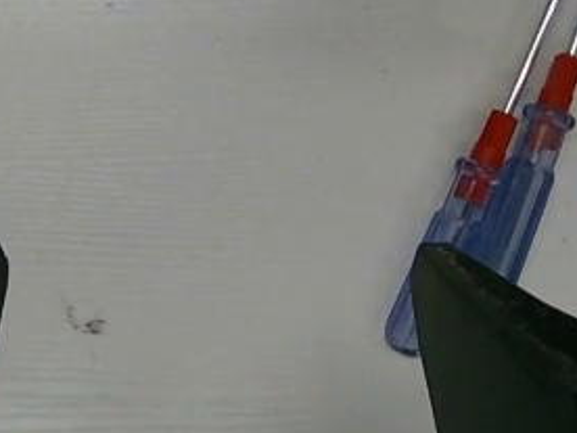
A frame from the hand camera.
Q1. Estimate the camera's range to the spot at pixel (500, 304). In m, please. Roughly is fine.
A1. Depth: 0.11 meters.

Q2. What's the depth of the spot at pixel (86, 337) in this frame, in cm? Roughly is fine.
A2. Approximately 33 centimeters.

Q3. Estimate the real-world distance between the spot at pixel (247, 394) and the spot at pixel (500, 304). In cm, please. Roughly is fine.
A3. The distance is about 24 centimeters.

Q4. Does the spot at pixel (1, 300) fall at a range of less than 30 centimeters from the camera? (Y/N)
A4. Y.

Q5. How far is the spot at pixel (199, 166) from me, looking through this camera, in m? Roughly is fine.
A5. Roughly 0.33 meters from the viewpoint.

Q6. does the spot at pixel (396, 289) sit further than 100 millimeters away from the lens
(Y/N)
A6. Y.

